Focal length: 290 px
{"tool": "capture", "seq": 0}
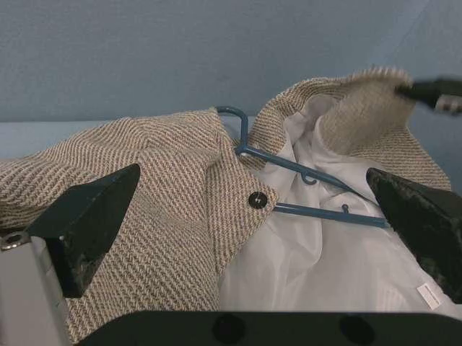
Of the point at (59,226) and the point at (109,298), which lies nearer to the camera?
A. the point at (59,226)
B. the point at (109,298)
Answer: A
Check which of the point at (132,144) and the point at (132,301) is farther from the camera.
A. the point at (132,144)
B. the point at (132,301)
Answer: A
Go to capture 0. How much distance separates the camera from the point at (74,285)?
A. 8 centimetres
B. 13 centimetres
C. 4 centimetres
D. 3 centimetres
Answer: A
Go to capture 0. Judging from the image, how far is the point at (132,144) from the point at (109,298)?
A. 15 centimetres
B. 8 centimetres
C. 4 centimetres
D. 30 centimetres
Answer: A
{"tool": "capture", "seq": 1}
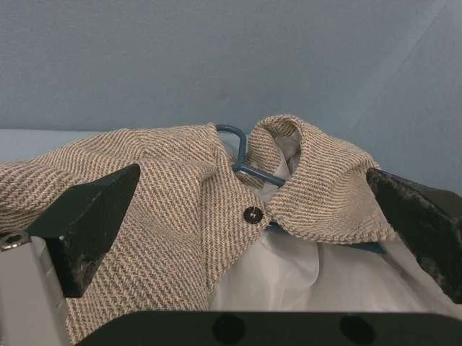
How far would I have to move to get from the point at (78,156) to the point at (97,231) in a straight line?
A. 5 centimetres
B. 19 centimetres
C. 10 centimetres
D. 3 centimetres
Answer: B
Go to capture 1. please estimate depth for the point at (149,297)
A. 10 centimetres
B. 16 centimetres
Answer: B
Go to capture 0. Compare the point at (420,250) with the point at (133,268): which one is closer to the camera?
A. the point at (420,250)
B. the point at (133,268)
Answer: A
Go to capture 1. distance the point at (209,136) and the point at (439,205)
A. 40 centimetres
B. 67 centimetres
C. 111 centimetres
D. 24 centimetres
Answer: D
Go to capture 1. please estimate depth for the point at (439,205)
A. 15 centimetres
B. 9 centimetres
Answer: B
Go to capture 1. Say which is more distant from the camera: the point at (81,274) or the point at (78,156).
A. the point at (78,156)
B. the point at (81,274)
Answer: A
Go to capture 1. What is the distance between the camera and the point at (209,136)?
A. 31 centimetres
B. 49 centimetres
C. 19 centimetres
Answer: A
